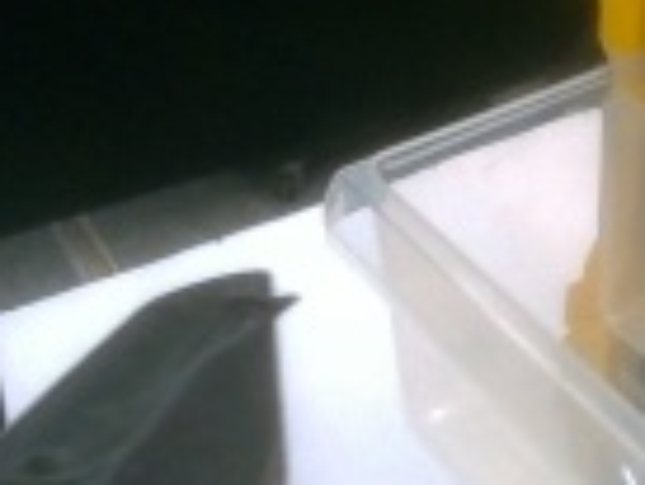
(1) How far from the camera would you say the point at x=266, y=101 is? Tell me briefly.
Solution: About 1.42 m from the camera.
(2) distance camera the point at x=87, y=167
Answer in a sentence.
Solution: I'd say 1.39 m.
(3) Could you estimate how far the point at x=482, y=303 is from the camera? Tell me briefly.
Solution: Estimated at 0.17 m.
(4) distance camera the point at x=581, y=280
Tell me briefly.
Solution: Around 0.26 m.
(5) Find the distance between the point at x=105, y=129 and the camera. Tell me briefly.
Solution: Roughly 1.35 m.
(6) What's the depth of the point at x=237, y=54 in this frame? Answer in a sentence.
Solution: The camera is 1.34 m from the point at x=237, y=54.
